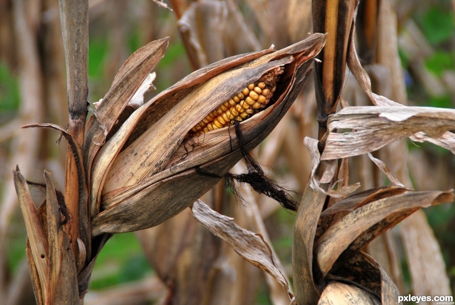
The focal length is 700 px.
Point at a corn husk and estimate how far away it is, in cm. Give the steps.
Pixel: (164, 142)
Endpoints: (93, 219), (319, 34)
Apparent size = √((319 - 93)² + (219 - 34)²) = 292 px
True size ≈ 25.6 cm
Depth = focal length × true size / apparent size = 700 × 25.6 / 292 = 61.4 cm
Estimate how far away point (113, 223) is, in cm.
62.3
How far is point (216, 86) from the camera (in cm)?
61.4
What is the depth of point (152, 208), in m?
0.61
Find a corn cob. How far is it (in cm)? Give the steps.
Pixel: (240, 104)
Endpoints: (191, 136), (283, 71)
Apparent size = √((283 - 191)² + (136 - 71)²) = 113 px
True size ≈ 9.8 cm
Depth = focal length × true size / apparent size = 700 × 9.8 / 113 = 60.7 cm
